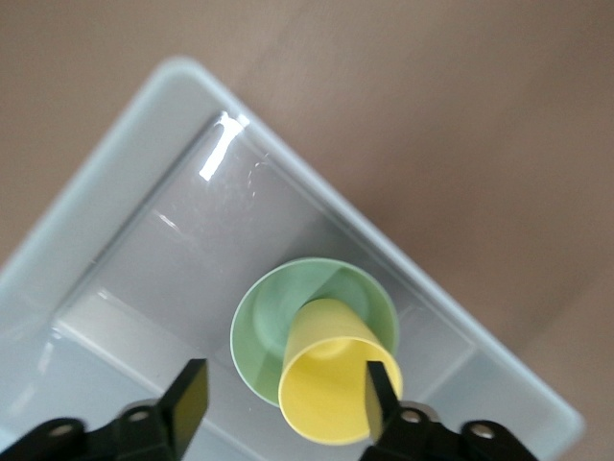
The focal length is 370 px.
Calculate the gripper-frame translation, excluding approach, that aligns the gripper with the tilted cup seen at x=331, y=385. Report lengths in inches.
right 1.0 inches / down 2.3 inches
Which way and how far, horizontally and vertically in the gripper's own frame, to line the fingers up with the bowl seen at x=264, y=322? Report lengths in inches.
left 1.1 inches / down 0.9 inches
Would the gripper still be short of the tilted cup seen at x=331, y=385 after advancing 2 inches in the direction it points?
yes
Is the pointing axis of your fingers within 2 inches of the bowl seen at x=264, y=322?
yes
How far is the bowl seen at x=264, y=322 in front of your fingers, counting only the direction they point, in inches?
about 5.7 inches
